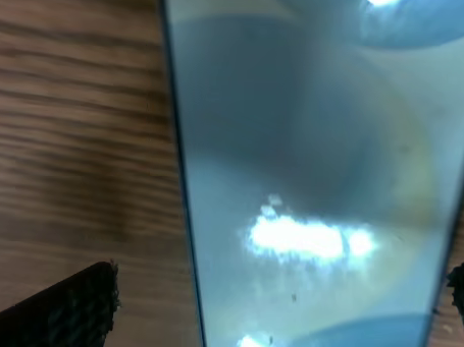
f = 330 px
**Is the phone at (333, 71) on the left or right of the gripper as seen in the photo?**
right

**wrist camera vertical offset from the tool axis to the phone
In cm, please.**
up: 5.7 cm

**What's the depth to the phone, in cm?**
8.1 cm

